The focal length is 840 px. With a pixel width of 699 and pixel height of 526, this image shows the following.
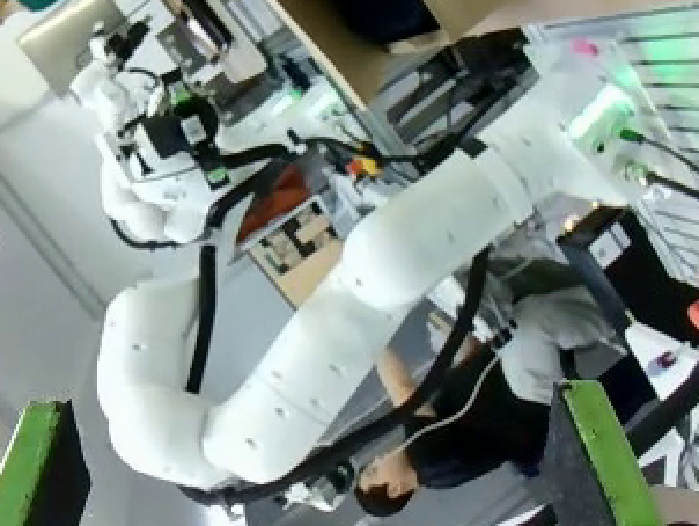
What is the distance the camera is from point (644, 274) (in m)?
2.37

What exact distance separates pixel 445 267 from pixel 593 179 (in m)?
0.21

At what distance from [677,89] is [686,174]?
5.71 inches

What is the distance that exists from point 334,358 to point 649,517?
0.83 m

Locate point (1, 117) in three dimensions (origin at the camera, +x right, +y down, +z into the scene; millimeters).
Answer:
(-2312, -957, 5217)

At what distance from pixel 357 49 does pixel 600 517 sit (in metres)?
0.73

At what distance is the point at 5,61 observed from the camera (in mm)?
5184

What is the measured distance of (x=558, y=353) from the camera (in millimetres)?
2979

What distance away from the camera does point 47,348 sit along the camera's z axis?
13.399ft

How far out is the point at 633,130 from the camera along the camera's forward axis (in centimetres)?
93.7

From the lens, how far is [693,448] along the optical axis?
46.64 inches

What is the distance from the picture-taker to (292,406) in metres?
0.93

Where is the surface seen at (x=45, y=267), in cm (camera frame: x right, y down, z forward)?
(-181.7, 4.3, 482.6)

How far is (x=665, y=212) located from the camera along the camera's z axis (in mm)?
1082

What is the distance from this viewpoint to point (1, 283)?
4.09 m

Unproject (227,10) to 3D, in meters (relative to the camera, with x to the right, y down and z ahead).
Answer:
(-0.354, -0.746, 2.399)
